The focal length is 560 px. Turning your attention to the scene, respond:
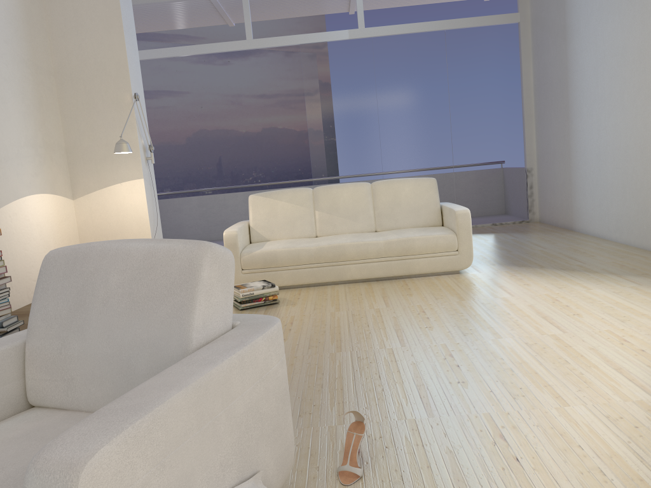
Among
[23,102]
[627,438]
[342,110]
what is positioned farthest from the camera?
[342,110]

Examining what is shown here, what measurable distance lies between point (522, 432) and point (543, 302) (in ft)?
6.18

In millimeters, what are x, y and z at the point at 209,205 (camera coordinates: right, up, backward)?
(-1886, 625, -9162)

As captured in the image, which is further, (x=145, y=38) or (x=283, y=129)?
(x=283, y=129)

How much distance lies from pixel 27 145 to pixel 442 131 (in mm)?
5238

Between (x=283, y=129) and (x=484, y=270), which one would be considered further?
(x=283, y=129)

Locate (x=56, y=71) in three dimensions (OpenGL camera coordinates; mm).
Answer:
(-2531, 1623, -5301)

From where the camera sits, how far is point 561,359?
2.72m

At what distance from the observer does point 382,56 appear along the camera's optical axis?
775 centimetres

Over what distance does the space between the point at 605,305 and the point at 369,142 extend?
4851 millimetres

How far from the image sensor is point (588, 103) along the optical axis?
241 inches

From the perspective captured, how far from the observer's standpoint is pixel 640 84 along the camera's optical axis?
200 inches

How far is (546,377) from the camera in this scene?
2.53m

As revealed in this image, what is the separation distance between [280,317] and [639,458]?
8.49 feet

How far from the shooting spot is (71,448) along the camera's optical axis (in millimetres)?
997

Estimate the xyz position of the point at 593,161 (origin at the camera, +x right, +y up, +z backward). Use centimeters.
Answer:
(292, 90, -614)

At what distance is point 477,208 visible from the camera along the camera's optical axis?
8.00 meters

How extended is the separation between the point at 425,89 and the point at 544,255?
10.9 feet

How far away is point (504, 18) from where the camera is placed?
7.63 metres

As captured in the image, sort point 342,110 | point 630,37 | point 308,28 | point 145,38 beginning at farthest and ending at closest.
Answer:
point 308,28, point 145,38, point 342,110, point 630,37

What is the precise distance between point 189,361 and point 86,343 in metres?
0.43

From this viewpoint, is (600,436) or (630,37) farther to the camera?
(630,37)

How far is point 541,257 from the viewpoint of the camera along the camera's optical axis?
17.5 ft
